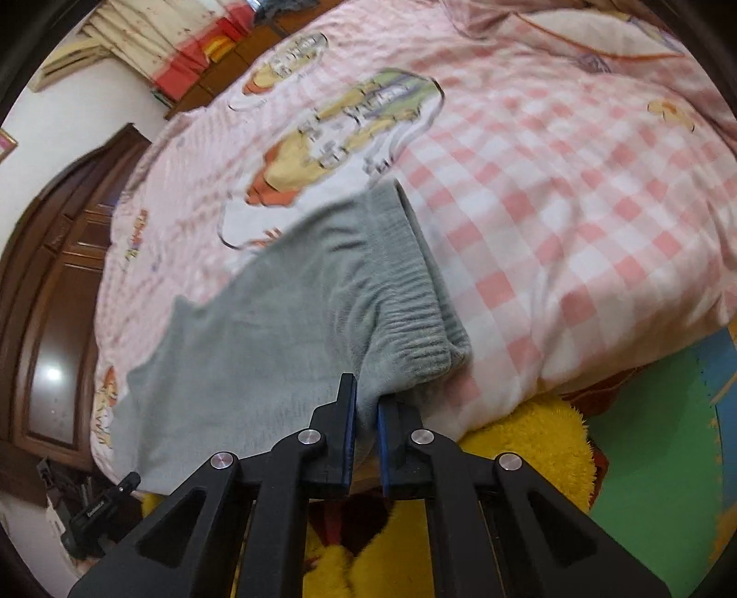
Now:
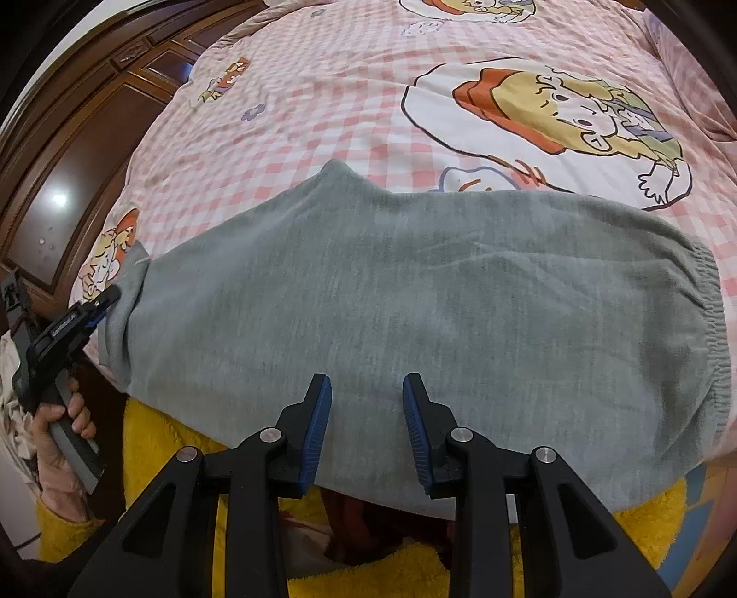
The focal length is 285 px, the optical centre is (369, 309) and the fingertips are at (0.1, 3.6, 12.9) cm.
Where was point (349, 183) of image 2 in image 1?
[184, 310]
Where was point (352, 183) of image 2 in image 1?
[185, 310]
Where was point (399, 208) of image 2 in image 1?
[205, 313]
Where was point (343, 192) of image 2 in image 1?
[182, 317]
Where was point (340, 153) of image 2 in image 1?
[192, 284]
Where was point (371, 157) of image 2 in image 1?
[204, 280]
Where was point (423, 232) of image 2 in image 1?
[212, 323]
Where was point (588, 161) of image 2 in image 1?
[319, 187]
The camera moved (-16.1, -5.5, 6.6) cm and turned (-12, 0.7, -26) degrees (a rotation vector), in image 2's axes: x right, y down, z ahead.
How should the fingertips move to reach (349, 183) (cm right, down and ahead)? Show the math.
In image 1: (184, 310)
Lens distortion: too large to triangulate
Estimated depth ≈ 19.3 cm
Right of the camera ≈ -1.4 cm
Down from the camera ≈ -9.2 cm
Offset = (right, down, depth) - fingertips = (-1.4, -9.2, 19.3) - (0.1, 3.6, 12.9) = (-1.5, -12.8, 6.4) cm
Between the fingers? no
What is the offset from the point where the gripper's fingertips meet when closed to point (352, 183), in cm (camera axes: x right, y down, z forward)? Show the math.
In image 1: (185, 310)
Lens distortion: too large to triangulate
Estimated depth ≈ 19.2 cm
Right of the camera ≈ -1.2 cm
Down from the camera ≈ -9.1 cm
Offset = (right, down, depth) - fingertips = (-1.2, -9.1, 19.2) - (0.1, 3.6, 12.9) = (-1.3, -12.7, 6.3) cm
Between the fingers? no
